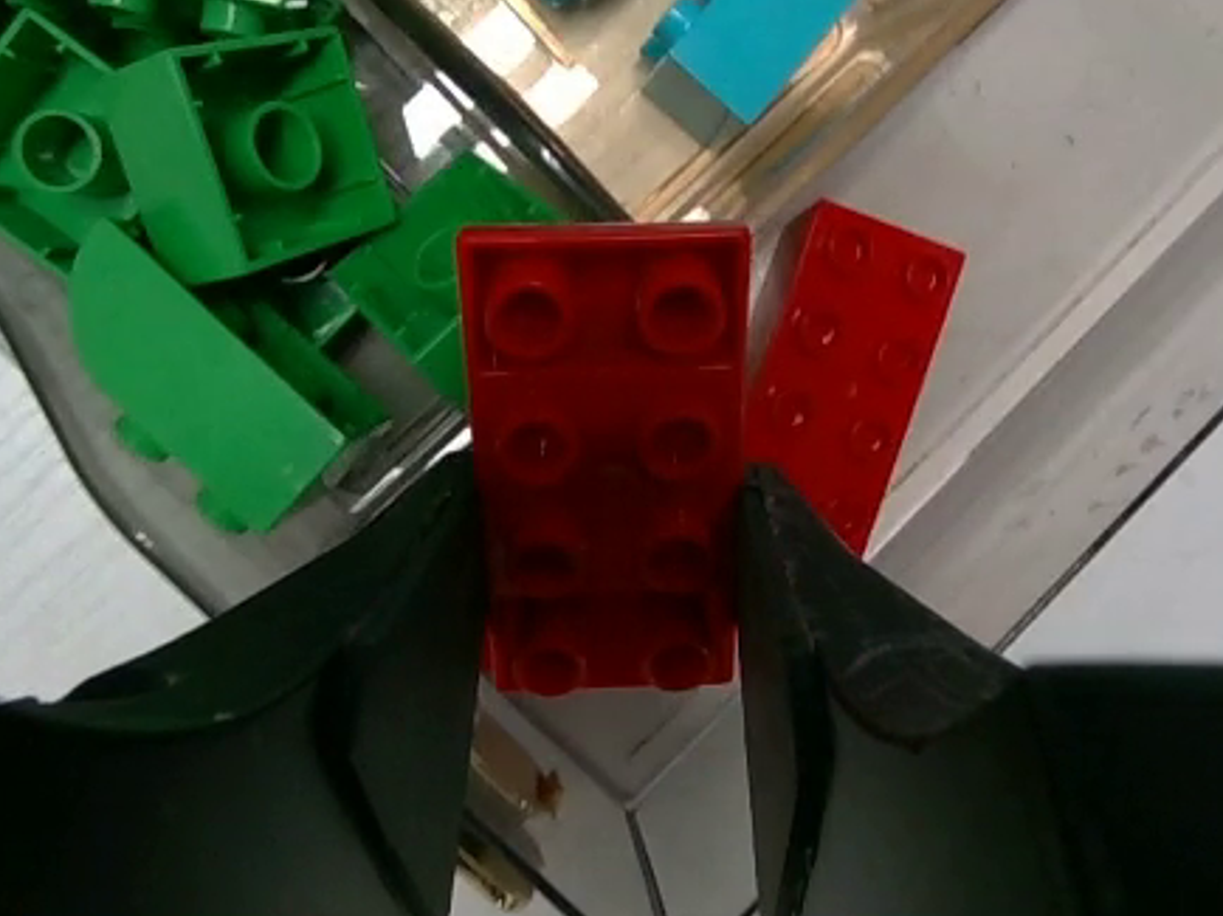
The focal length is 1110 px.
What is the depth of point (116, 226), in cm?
15.8
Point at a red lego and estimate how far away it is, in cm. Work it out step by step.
Position in the image: (866, 286)
Opposite edges: (765, 350), (917, 402)
Apparent size = √((917 − 765)² + (402 − 350)²) = 161 px
Actual size ≈ 3.2 cm
Distance = focal length × actual size ÷ apparent size = 1110 × 3.2 ÷ 161 = 22.1 cm
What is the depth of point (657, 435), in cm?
13.1
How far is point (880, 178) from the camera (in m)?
0.232
